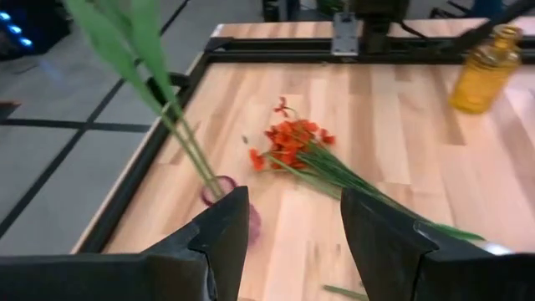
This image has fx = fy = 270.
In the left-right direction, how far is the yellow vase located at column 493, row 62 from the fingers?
Right by 309 mm
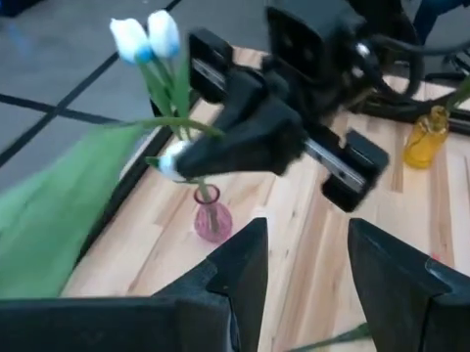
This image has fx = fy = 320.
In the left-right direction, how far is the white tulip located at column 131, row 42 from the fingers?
Left by 161 mm
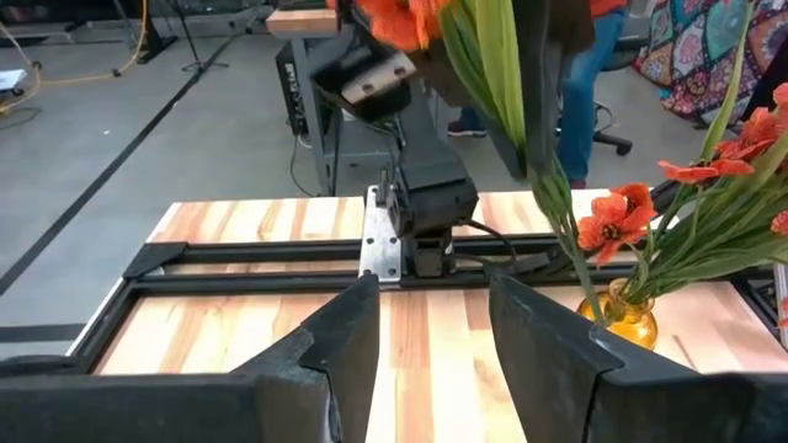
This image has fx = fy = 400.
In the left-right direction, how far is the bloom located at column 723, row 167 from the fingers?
Right by 135 mm
